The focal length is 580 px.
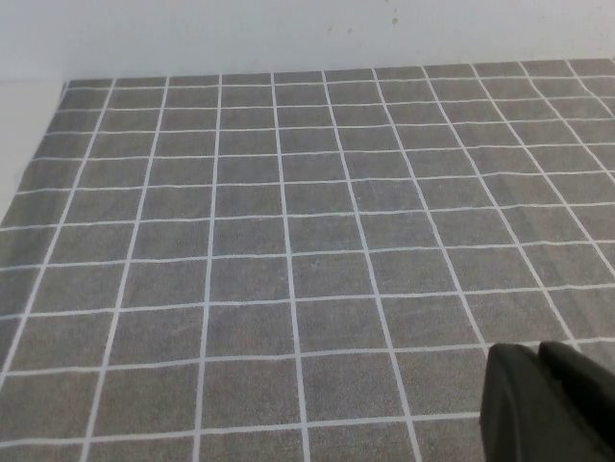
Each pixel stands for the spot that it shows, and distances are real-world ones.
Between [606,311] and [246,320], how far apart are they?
21.4cm

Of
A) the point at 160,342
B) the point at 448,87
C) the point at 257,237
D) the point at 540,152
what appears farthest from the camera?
the point at 448,87

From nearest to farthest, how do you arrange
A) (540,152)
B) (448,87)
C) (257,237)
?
(257,237), (540,152), (448,87)

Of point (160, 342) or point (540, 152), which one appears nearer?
point (160, 342)

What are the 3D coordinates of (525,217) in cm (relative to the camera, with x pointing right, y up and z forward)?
(15.9, 1.6, 42.0)

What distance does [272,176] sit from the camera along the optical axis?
0.46 m

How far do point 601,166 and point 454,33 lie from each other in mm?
216

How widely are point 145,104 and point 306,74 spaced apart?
6.57 inches

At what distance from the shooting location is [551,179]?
18.02 inches

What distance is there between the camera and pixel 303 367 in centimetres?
31.3

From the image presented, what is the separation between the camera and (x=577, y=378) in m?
0.10

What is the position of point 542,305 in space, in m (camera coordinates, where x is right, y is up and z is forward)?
(0.144, -0.040, 0.352)

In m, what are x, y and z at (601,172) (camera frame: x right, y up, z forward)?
(0.237, 0.053, 0.466)

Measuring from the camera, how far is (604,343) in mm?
330

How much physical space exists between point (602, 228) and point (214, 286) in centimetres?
27.2

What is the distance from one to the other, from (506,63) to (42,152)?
0.47 m

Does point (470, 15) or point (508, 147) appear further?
point (470, 15)

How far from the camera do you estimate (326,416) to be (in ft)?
0.95

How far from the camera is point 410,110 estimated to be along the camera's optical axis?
546 mm

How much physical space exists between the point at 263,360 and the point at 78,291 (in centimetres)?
12.7

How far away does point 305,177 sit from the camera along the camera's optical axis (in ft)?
1.50

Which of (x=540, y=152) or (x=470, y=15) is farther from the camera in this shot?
(x=470, y=15)

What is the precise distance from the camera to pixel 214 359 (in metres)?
0.32
